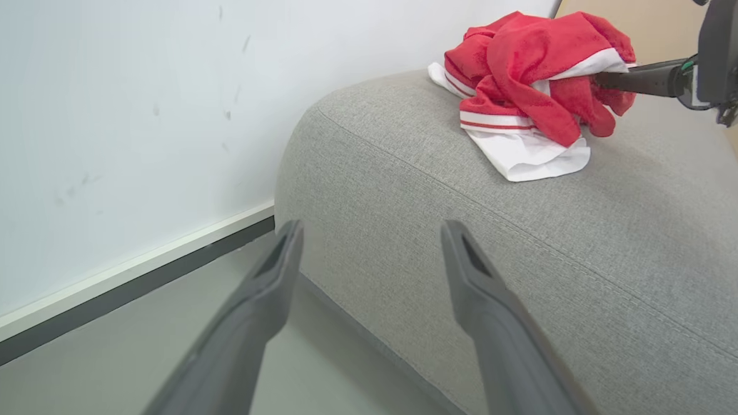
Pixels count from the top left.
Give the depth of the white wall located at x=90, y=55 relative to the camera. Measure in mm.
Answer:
Looks like 322 mm.
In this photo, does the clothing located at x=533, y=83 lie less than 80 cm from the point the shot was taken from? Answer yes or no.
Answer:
yes
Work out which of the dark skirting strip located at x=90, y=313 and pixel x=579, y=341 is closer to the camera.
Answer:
Pixel x=579, y=341 is nearer.
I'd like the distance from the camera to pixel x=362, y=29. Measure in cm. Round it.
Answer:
The camera is 59 cm from pixel x=362, y=29.
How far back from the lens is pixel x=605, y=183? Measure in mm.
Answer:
Maybe 325 mm.
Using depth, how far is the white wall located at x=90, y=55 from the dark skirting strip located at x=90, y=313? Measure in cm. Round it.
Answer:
The distance is about 33 cm.
